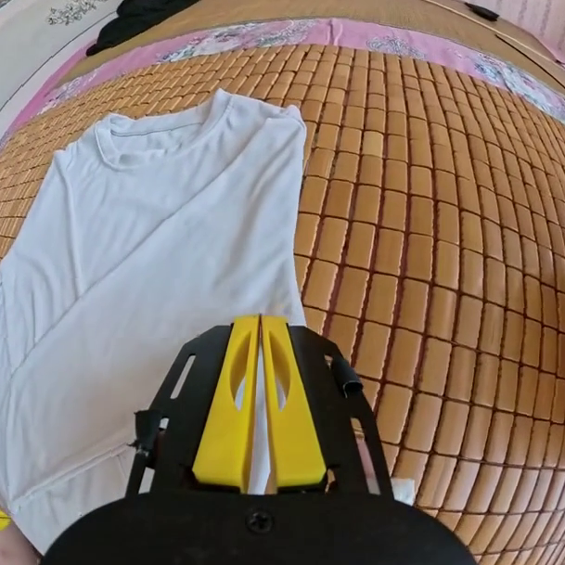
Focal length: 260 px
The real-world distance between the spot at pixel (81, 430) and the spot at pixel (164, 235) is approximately 18.6 cm.
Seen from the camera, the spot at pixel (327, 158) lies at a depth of 21.6 cm.
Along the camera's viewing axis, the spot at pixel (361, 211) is 19.4 cm out.
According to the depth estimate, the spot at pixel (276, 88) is 26.2 cm from the camera.
